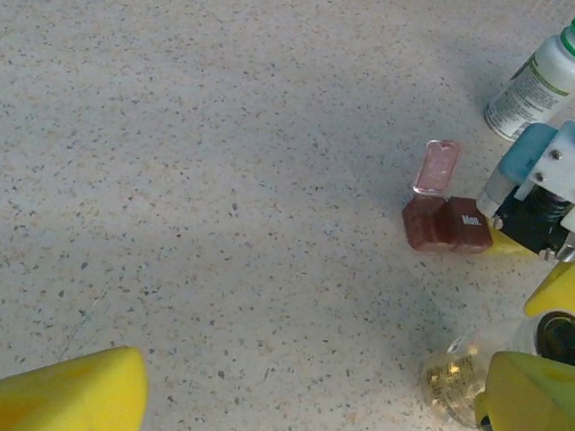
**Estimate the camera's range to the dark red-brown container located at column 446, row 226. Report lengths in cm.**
Around 30 cm

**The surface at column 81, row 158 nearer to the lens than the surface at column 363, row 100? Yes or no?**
Yes

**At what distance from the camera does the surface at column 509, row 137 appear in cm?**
Around 39 cm

